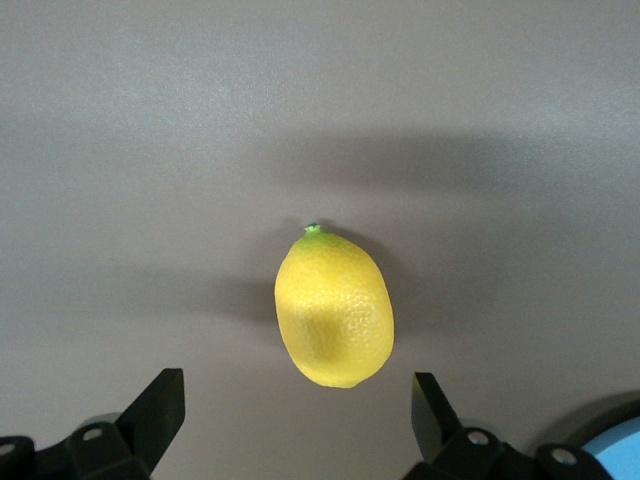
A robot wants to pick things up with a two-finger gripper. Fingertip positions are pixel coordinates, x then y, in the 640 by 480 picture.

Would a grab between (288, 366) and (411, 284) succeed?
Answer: Yes

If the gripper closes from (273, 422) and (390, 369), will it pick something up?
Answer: No

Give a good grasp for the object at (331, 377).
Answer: [[266, 335], [398, 265]]

